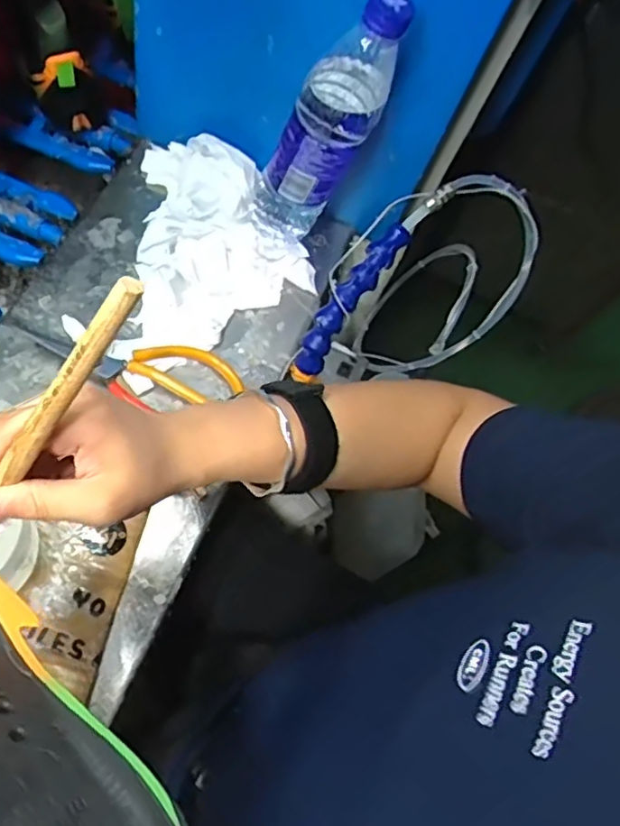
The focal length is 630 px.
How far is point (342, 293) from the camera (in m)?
0.498
